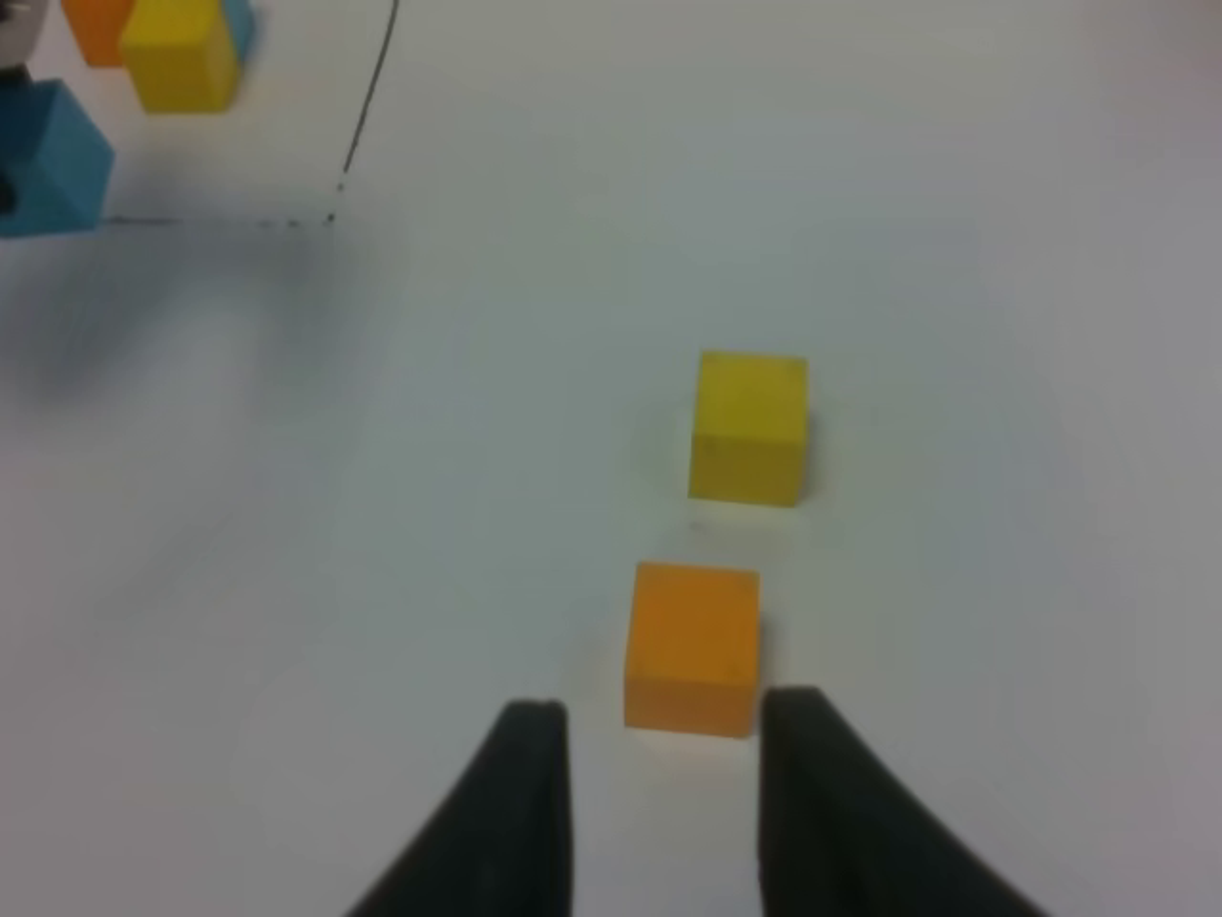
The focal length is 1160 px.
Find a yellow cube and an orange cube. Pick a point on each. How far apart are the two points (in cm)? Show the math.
Yellow cube: at (747, 425), depth ≈ 41.4 cm
Orange cube: at (690, 646), depth ≈ 36.3 cm
Gap in the image plane ≈ 7.5 cm
Depth gap = 41.4 − 36.3 = 5.1 cm
Total distance = √(gap in the image plane² + depth gap²) = √(7.5² + 5.1²) = 9.1 cm
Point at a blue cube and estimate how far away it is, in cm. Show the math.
Pixel: (42, 157)
Edges: (57, 81), (57, 232)
Span in the image = 232 − 81 = 151 px
True span ≈ 5.0 cm
Distance from the camera = focal length × true span / span in the image = 1160 × 5.0 / 151 = 38.4 cm
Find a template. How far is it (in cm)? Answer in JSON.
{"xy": [176, 50], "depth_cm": 56.7}
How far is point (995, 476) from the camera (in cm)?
44.8
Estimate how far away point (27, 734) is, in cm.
38.3
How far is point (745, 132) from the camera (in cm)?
58.4
